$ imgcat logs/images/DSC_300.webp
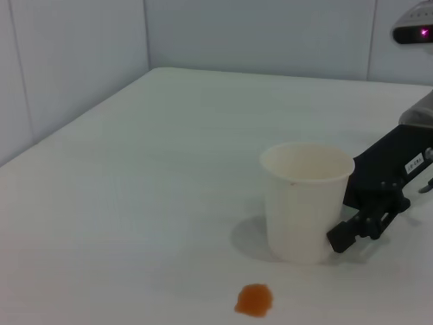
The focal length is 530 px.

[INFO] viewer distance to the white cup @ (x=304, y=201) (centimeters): 39.2
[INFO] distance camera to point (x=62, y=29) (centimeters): 68.3
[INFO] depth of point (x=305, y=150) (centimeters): 44.4
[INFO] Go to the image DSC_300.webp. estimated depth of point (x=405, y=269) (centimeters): 42.8
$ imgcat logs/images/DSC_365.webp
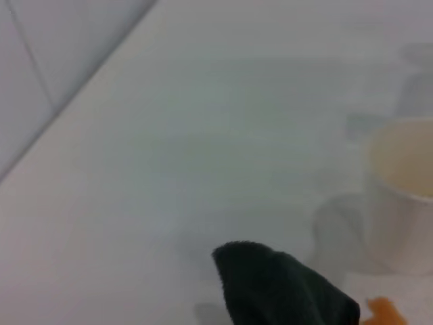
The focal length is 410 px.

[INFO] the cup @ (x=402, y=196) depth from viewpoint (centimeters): 21.7
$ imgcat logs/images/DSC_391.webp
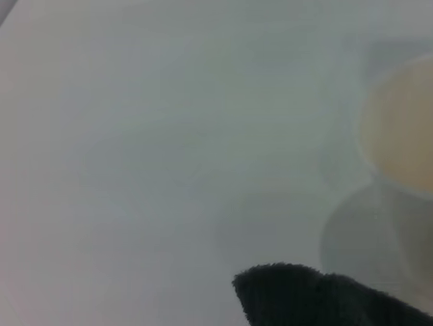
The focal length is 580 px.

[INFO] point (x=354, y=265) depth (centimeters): 26.3
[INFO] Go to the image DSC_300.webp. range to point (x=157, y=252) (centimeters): 44.0
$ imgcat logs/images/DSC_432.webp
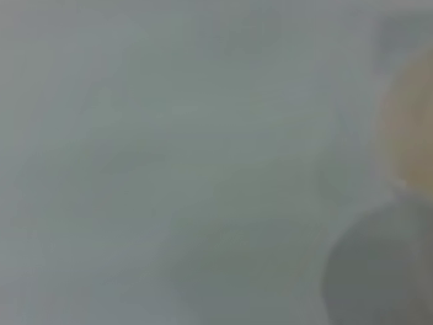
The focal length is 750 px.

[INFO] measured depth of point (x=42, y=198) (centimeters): 34.7
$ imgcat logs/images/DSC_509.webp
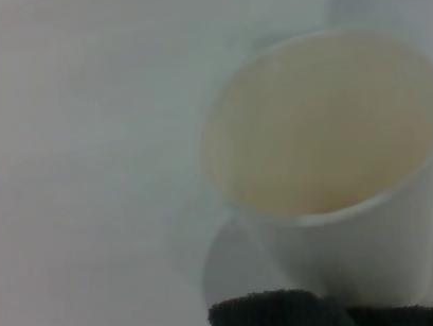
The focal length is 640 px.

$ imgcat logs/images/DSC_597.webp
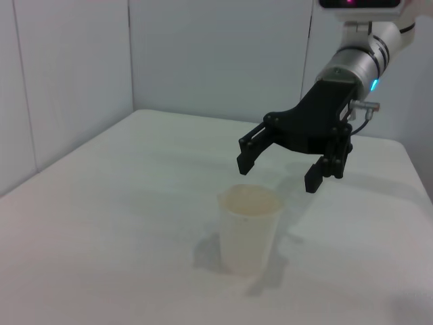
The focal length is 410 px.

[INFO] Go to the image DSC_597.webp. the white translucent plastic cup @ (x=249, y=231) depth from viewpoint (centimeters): 41.2
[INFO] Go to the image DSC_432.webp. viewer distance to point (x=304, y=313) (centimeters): 27.0
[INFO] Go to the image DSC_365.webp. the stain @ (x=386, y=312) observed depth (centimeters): 25.2
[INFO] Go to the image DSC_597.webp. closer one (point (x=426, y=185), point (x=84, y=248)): point (x=84, y=248)
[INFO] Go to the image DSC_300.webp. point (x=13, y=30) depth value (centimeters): 58.6
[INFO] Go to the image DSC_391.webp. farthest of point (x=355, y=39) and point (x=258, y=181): point (x=355, y=39)
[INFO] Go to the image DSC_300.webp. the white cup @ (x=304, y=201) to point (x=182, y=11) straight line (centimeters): 61.1
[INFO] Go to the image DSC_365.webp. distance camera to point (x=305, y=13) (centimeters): 59.1
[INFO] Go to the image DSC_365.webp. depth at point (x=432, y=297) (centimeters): 25.7
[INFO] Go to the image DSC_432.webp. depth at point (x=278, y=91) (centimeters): 35.5
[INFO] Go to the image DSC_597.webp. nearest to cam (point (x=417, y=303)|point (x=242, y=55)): point (x=417, y=303)
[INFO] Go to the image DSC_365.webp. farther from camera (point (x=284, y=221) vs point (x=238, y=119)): point (x=238, y=119)
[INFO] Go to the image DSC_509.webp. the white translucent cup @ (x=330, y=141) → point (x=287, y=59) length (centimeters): 3.7
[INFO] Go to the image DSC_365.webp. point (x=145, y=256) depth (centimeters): 30.1
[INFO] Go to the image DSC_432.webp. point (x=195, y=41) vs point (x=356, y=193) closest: point (x=356, y=193)
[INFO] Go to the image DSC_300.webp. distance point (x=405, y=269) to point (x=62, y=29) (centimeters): 50.4
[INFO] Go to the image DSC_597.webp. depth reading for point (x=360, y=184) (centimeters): 68.2
